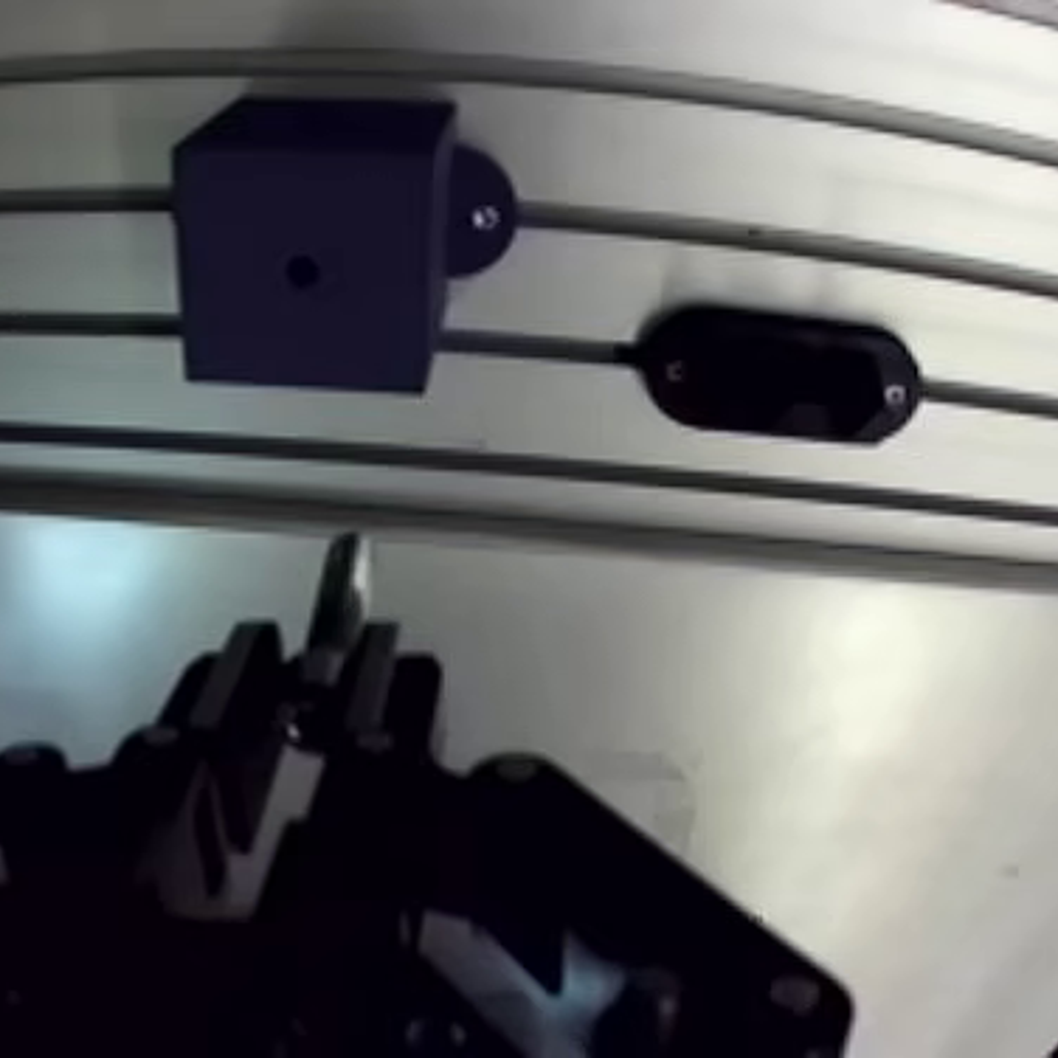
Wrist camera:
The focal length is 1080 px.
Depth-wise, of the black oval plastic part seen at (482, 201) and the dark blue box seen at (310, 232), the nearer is the dark blue box.
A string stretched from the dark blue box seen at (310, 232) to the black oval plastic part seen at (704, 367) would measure 15.0 cm.
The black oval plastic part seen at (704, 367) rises 3.5 cm from the table.
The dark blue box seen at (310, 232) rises 7.1 cm from the table.
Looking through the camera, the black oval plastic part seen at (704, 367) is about 37.0 cm away.
